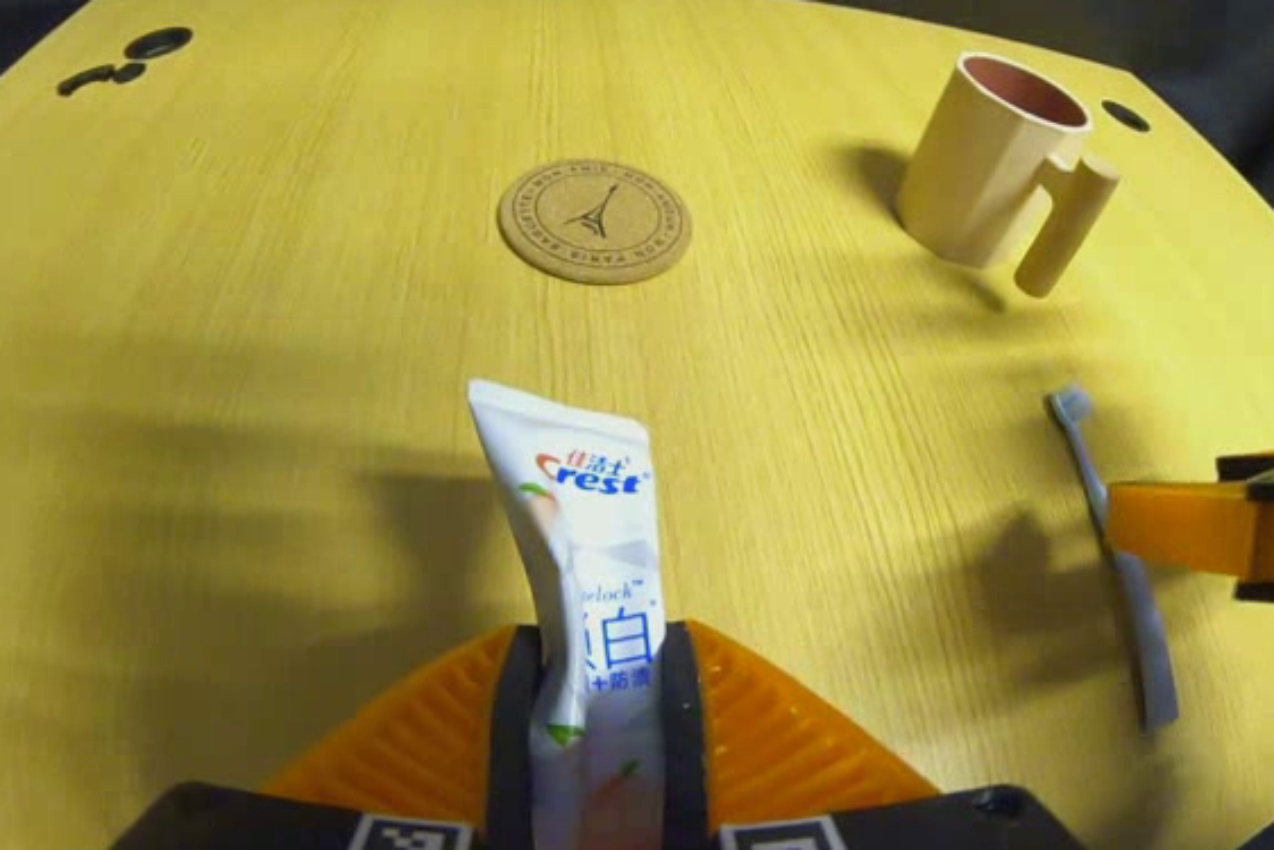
If this photo were flipped upside down, would the white toothpaste appear above the cup?
Answer: yes
A mislabeled point sits on the white toothpaste although it was supposed to mark the cup. Is the mistake an offset to the right or left?
Answer: left
If a portrait-mode effect kept the foreground crisp and blurred the background, which of the cup or the white toothpaste would end up sharper?
Answer: the white toothpaste
Would a hand coming straight in from the right edge of the frame pass the white toothpaste's horizontal position before reaching the cup's?
Answer: no
Which wording, closer to or farther from, turns 'the cup is ___ the lens than the white toothpaste' into a correct statement?
Answer: farther from
